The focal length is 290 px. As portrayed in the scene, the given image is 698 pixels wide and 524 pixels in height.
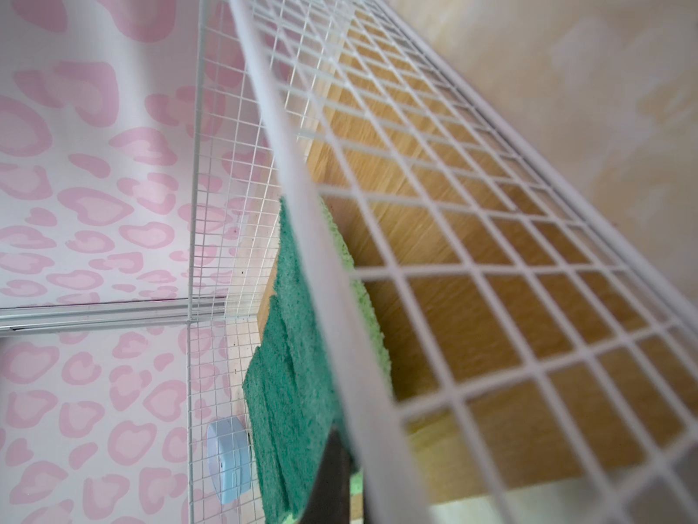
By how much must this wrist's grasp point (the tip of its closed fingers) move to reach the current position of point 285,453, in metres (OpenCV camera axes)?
(-0.040, 0.055, 0.080)

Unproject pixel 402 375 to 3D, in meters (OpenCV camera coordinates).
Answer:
(0.023, 0.045, 0.123)

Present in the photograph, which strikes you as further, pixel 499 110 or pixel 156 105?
pixel 156 105

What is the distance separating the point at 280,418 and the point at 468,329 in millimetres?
138

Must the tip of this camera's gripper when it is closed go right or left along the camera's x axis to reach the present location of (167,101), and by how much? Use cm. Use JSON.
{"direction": "left", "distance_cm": 19.1}

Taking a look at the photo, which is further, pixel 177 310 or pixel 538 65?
pixel 177 310

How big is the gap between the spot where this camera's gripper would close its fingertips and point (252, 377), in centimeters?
17.0

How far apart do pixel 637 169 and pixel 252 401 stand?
248 mm

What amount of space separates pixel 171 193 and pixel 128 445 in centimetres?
44.7

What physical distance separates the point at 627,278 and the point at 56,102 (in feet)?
1.43

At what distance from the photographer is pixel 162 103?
0.31 metres

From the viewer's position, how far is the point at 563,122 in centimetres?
7.9

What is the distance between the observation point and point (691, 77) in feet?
0.20

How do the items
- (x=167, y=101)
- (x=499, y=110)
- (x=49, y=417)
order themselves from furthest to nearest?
(x=49, y=417) → (x=167, y=101) → (x=499, y=110)

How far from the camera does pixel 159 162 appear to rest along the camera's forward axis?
36.5cm

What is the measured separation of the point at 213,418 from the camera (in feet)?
2.02

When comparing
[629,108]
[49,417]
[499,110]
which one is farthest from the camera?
[49,417]

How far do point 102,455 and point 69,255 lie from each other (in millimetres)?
330

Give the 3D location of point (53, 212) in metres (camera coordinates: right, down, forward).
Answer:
(-0.387, -0.060, 0.389)

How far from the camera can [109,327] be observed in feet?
1.96

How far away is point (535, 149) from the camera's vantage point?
0.272 feet

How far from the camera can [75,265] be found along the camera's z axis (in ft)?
1.58

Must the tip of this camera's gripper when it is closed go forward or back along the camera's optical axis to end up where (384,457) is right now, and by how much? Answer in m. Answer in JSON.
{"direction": "back", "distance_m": 0.062}

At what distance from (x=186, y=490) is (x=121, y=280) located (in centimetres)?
38.0

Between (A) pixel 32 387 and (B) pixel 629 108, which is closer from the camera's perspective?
(B) pixel 629 108

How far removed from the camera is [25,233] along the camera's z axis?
404 mm

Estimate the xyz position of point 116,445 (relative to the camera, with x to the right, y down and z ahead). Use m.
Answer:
(-0.418, 0.307, 0.529)
